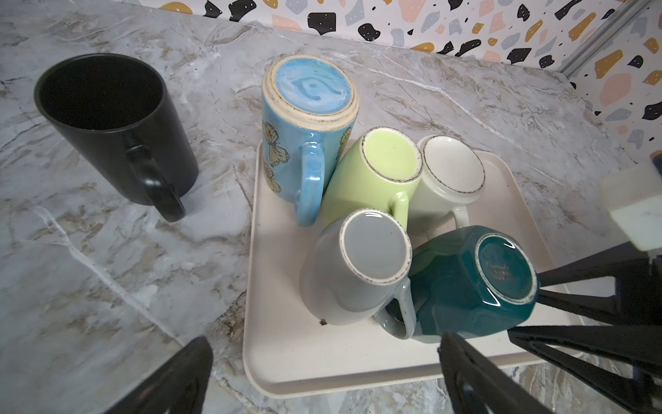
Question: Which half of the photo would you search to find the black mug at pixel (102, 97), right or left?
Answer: left

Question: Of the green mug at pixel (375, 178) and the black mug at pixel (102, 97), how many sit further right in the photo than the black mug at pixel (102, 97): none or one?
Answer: one

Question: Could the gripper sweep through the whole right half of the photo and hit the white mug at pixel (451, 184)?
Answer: yes

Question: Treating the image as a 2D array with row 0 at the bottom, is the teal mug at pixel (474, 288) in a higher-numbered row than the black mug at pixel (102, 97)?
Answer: no

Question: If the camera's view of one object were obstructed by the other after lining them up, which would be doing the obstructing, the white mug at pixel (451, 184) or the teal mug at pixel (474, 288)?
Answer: the teal mug

